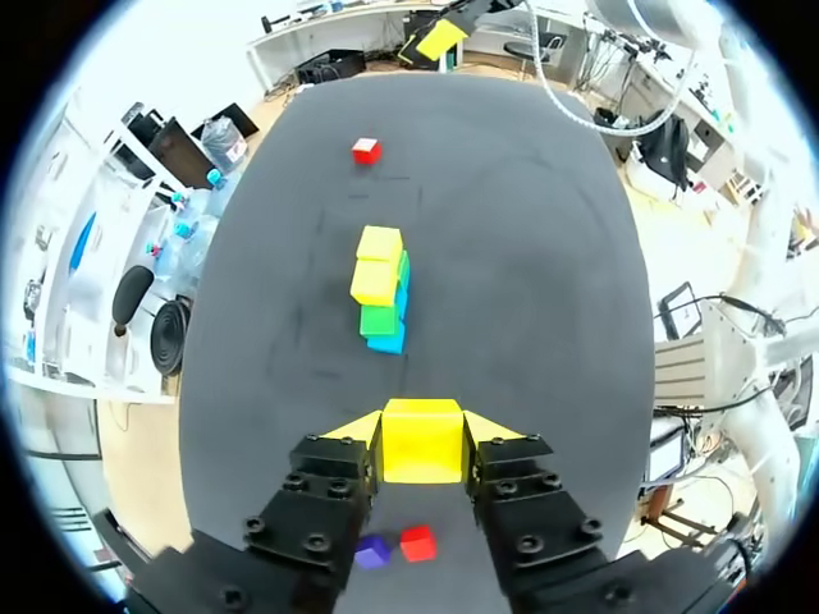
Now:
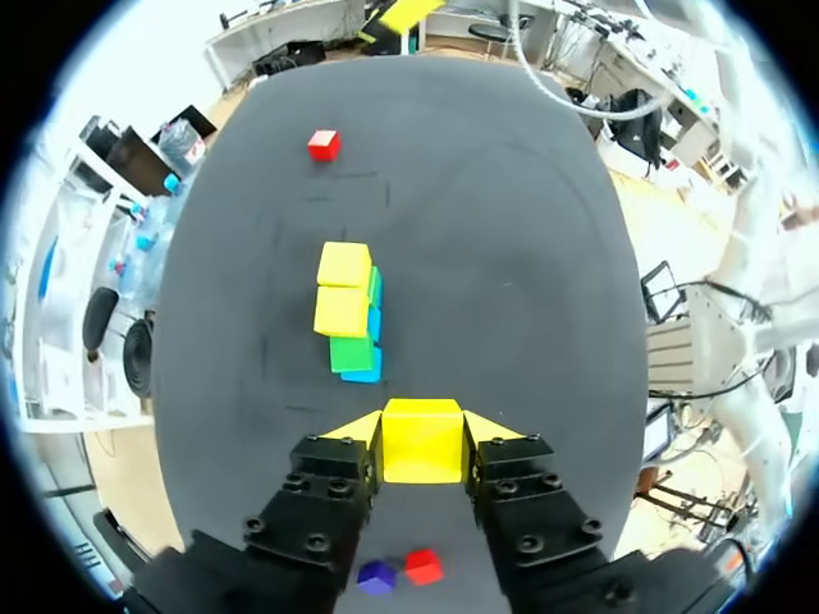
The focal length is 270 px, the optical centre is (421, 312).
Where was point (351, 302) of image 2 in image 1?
[384, 273]
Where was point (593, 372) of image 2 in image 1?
[598, 369]
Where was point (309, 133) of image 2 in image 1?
[352, 139]
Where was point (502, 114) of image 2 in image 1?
[527, 131]
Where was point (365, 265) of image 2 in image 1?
[397, 247]
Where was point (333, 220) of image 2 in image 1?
[370, 214]
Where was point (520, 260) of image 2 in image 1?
[534, 260]
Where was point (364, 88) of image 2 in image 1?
[402, 102]
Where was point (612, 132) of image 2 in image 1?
[641, 153]
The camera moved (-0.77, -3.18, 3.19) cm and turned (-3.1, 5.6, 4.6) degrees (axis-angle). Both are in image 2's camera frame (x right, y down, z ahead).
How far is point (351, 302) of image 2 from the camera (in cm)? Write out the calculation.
Same point in image 1: (384, 273)
Lens distortion: small
Without the rotation = (384, 273) rotated by (3.1, -5.6, -4.6) degrees = (352, 261)
Parallax in y = 261 − 302 = -41 px
Pixels from centre = 261 − 312 = -51 px
Depth = (focal length × move down − pixels from centre × move ahead) / parallax = (270 × (-3.18) − (-51) × 3.19) / (-41) = (-858.6 − (-162.69)) / (-41) = -695.91 / (-41) = 17.0 cm
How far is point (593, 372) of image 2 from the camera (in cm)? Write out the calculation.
Same point in image 1: (598, 369)
Lens distortion: too large to triangulate
Depth by eye ≈ 25.4 cm
